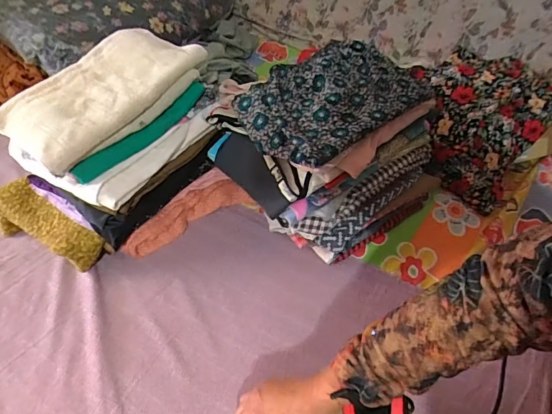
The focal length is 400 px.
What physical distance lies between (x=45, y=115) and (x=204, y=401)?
1.582ft

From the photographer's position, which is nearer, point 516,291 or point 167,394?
point 516,291

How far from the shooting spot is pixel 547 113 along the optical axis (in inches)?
37.32

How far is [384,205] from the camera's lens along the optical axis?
2.478 ft

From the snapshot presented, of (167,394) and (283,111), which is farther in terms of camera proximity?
(283,111)

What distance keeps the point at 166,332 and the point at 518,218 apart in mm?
745

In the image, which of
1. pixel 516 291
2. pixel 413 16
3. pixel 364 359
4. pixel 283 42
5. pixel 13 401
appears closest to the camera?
pixel 516 291

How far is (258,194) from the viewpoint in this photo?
0.66 m

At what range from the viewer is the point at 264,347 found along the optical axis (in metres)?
0.62

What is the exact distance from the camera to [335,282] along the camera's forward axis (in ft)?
2.34

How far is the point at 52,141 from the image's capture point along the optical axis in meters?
0.57

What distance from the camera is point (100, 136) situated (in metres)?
0.60

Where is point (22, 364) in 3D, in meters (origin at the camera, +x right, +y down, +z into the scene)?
(-0.367, 0.228, 0.579)

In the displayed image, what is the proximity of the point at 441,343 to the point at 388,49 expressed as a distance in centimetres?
115.2

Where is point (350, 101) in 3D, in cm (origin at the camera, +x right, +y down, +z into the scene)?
(12.2, -17.2, 65.4)

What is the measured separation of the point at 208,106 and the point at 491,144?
24.45 inches

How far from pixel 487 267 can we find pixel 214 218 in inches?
21.00

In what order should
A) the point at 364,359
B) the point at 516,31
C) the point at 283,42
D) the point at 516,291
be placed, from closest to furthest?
the point at 516,291, the point at 364,359, the point at 516,31, the point at 283,42

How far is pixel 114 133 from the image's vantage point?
2.027 feet

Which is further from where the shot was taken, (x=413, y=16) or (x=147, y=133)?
(x=413, y=16)

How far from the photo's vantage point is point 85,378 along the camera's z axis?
0.57 meters

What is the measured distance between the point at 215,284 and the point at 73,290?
23.4 cm

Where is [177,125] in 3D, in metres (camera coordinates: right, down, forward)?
(-0.168, -0.140, 0.685)
